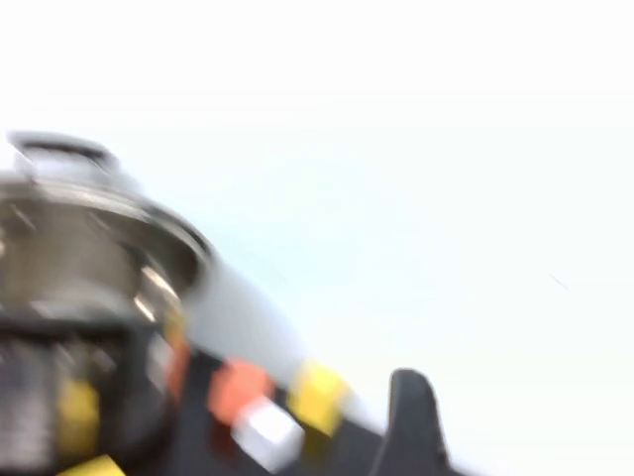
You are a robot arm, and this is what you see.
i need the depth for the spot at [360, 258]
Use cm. 48.3 cm
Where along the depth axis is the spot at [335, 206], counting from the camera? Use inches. 18.9 in
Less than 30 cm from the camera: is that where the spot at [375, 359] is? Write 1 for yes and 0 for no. 0
